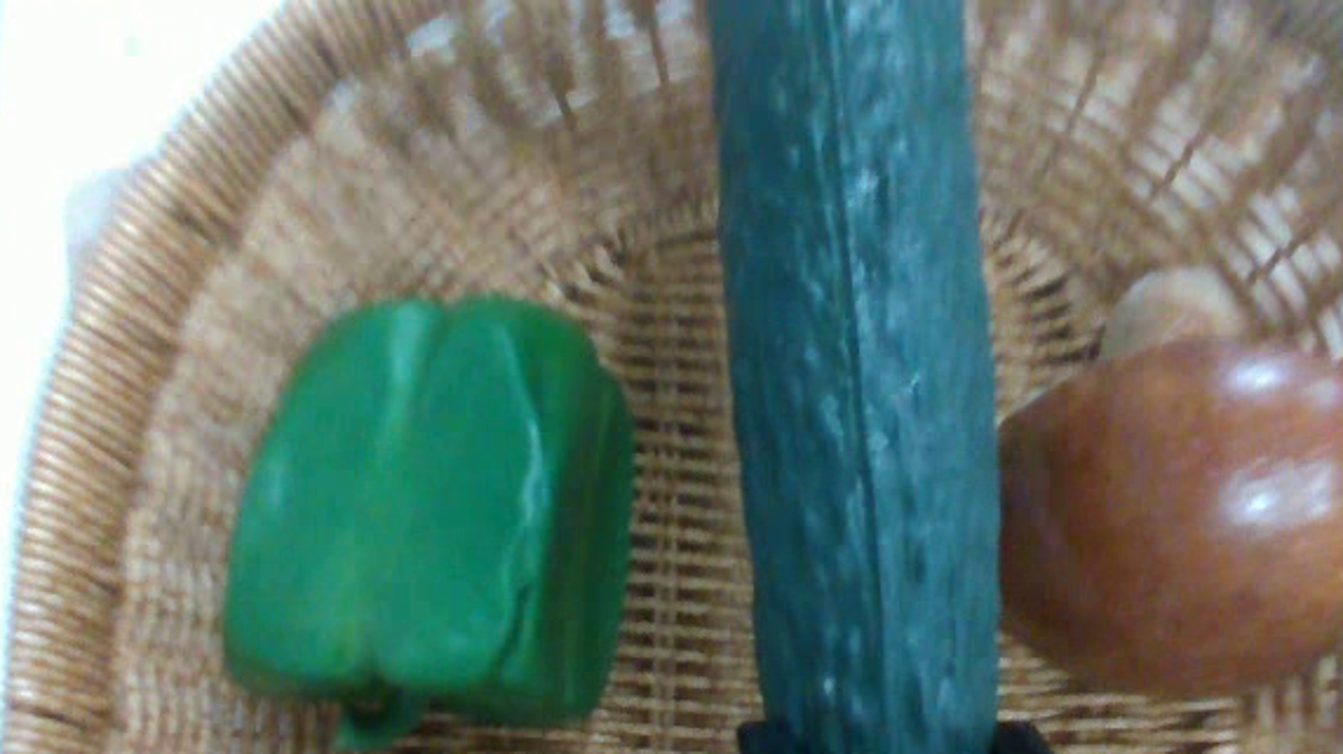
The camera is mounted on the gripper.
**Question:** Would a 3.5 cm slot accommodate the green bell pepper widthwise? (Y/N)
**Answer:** N

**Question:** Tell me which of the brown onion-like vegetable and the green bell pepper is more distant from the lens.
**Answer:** Of the brown onion-like vegetable and the green bell pepper, the more remote from the camera is the green bell pepper.

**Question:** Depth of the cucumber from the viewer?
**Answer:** The estimated depth of the cucumber from the camera is 16.5 cm.

